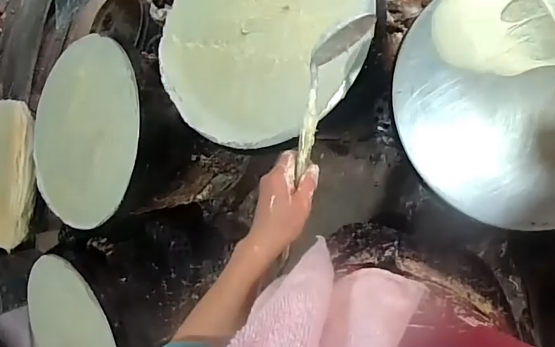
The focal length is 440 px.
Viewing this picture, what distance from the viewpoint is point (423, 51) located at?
0.579 metres

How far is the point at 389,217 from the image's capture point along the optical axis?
1341 millimetres

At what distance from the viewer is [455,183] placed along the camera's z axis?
55.7 cm

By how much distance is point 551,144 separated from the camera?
1.623ft

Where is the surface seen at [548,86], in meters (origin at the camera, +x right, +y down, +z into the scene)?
(0.353, -0.125, 0.494)

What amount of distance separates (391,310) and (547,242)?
54.9 centimetres

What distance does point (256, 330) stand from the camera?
0.288m

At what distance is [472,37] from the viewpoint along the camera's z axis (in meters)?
0.536

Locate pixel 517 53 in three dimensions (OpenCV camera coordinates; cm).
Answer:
(31.0, -16.9, 50.5)

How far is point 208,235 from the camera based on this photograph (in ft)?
4.199

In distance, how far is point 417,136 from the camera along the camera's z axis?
57.9cm

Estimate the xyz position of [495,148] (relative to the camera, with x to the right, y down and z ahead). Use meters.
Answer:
(0.289, -0.036, 0.530)

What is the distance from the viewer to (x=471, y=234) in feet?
3.940
